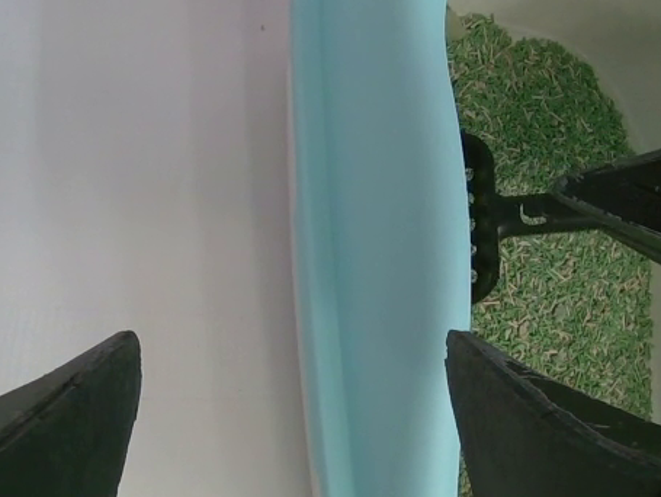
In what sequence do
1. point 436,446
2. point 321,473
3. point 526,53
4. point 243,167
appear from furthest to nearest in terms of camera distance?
point 526,53, point 243,167, point 321,473, point 436,446

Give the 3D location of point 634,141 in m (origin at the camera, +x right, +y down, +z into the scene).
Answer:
(0.238, -0.083, 0.458)

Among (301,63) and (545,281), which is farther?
(545,281)

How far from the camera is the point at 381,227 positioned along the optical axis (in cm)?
23.0

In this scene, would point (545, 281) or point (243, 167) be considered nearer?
point (243, 167)

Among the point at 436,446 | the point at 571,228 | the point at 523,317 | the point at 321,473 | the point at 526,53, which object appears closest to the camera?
the point at 436,446

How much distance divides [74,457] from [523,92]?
1.360ft

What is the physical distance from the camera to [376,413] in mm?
229

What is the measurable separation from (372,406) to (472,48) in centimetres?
29.6

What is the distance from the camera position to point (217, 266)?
1.085ft

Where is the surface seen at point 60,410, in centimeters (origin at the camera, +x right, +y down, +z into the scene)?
(-4.7, 2.8, 9.4)

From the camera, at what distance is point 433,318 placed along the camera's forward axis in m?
0.208

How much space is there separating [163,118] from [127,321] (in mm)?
122

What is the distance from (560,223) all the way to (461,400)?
202 millimetres

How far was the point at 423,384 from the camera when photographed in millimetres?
211

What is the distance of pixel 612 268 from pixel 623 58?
0.161 m

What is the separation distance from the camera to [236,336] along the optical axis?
1.075 ft

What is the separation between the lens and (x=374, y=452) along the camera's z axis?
0.756ft

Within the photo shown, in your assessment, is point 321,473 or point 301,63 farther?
point 301,63

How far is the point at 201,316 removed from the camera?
0.322 meters

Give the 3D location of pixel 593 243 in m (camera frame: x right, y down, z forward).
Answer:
(0.191, -0.003, 0.421)

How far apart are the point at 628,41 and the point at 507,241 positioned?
0.180m

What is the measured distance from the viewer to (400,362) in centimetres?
22.0
